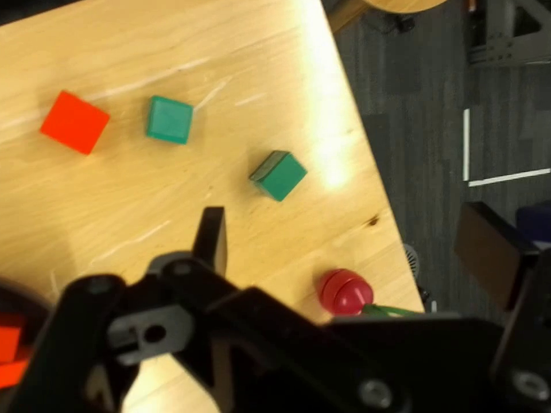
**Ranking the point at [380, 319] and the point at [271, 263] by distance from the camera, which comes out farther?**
the point at [271, 263]

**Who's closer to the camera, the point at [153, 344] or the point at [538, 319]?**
the point at [538, 319]

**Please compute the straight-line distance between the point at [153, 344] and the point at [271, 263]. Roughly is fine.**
0.33 m

